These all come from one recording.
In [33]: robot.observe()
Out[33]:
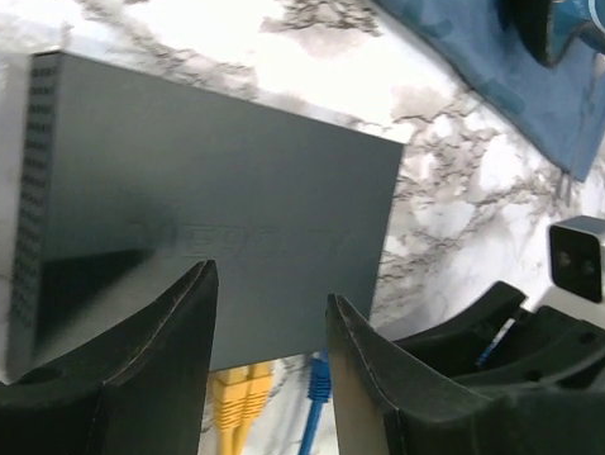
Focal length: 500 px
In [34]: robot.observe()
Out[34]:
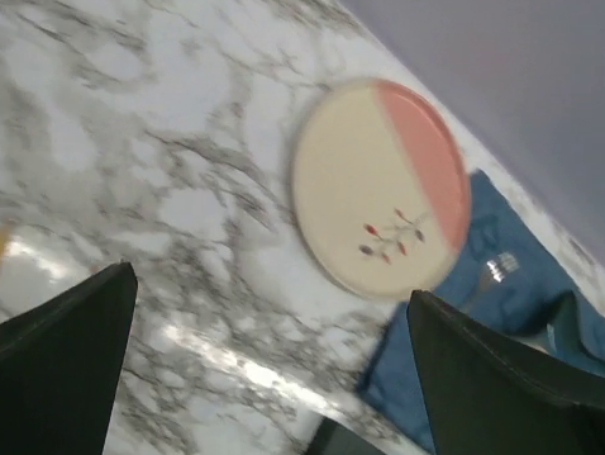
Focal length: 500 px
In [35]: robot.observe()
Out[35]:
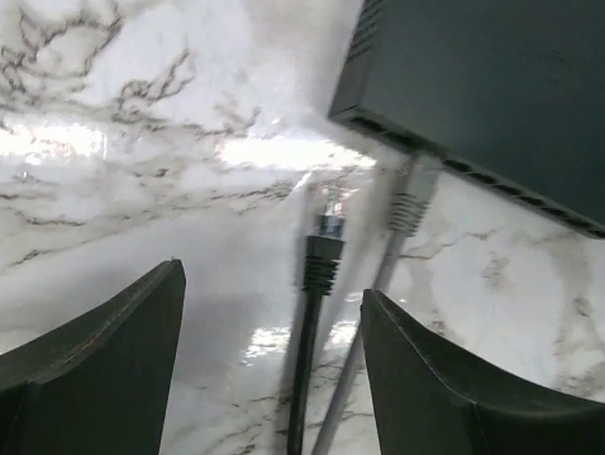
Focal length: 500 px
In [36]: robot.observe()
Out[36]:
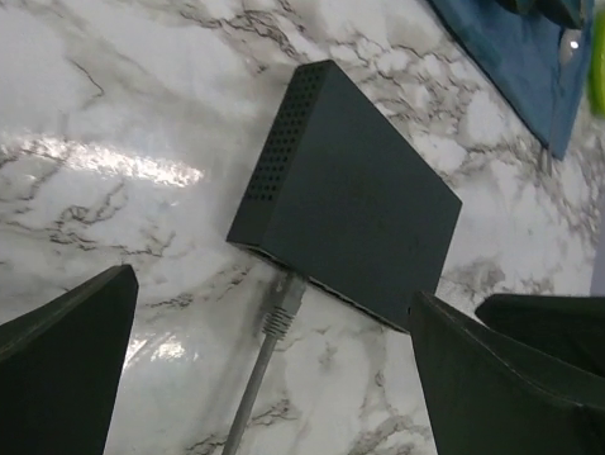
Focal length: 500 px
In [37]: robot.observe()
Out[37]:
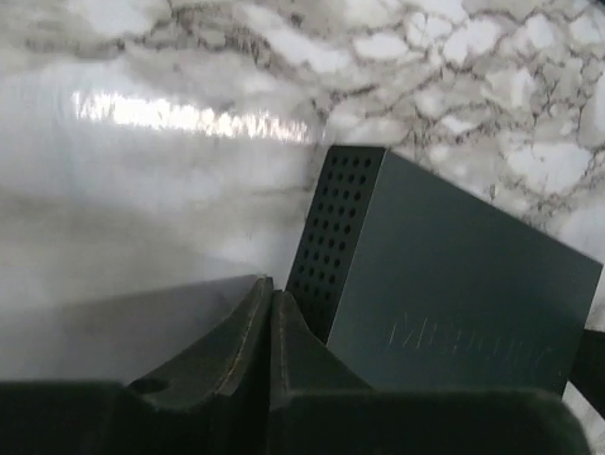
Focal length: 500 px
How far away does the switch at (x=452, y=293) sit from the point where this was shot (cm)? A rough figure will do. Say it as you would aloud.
seventeen centimetres
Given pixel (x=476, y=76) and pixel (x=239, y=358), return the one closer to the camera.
pixel (x=239, y=358)
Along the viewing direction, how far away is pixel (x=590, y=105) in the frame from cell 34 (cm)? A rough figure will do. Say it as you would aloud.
forty-six centimetres
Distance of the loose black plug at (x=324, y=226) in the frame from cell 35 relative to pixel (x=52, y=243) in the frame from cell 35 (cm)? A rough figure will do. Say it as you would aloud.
nine centimetres
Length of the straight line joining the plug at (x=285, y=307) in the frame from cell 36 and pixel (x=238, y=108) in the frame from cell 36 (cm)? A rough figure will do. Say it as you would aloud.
ten centimetres
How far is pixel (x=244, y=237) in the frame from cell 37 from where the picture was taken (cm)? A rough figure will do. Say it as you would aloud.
fifteen centimetres
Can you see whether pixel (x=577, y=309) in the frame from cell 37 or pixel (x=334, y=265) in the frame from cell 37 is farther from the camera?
pixel (x=577, y=309) in the frame from cell 37
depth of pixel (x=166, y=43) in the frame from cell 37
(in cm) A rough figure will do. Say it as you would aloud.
twelve centimetres
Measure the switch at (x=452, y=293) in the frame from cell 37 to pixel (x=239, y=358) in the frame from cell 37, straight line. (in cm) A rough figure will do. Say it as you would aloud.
ten centimetres
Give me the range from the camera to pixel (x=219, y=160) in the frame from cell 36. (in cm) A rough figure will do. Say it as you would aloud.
twenty-three centimetres
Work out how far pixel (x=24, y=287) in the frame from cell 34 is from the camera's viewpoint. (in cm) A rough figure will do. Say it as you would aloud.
thirty-two centimetres
